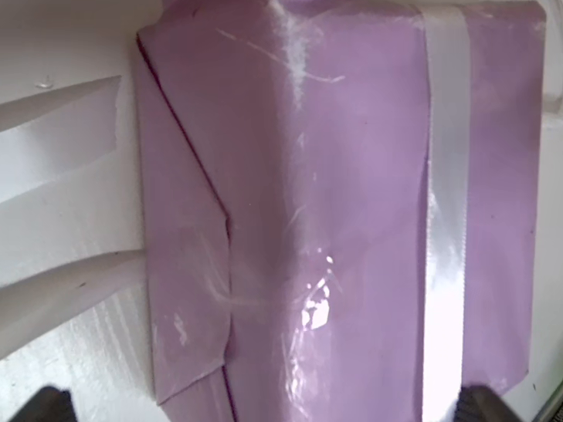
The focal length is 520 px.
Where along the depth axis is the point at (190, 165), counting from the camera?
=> I'd estimate 15.2 centimeters.
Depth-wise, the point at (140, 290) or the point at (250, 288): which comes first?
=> That's the point at (250, 288).
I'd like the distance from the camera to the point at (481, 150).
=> Its depth is about 17.2 centimeters.
